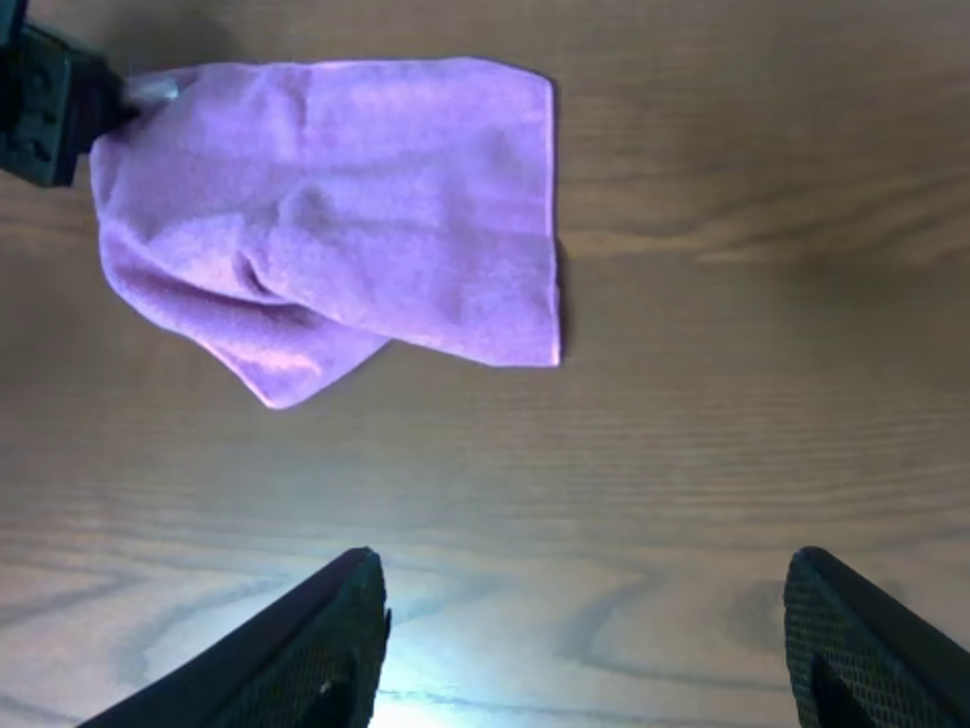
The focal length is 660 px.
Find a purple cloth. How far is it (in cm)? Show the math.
Pixel: (326, 193)
Endpoints: (99, 240), (552, 227)
Size in pixels = √((552 - 99)² + (240 - 227)²) = 453 px
Physical size ≈ 24.6 cm
Distance from the camera = focal length × physical size / size in pixels = 660 × 24.6 / 453 = 35.8 cm
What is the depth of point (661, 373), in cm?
36.8
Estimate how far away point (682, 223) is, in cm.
38.4
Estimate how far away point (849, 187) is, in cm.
38.9
